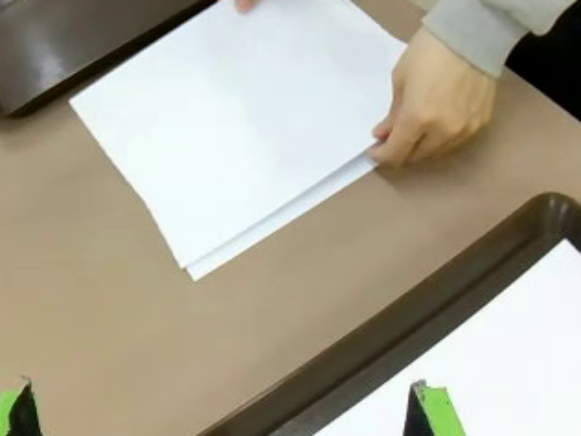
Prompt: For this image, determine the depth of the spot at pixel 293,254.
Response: Roughly 0.532 meters.

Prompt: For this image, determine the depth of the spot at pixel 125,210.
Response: Roughly 0.591 meters.

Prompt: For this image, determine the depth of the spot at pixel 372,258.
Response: Roughly 0.518 meters.

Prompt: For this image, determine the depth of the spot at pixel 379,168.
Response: Roughly 0.565 meters.

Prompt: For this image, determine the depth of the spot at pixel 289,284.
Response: Roughly 0.519 meters.

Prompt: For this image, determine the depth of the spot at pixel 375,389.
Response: Roughly 0.452 meters.

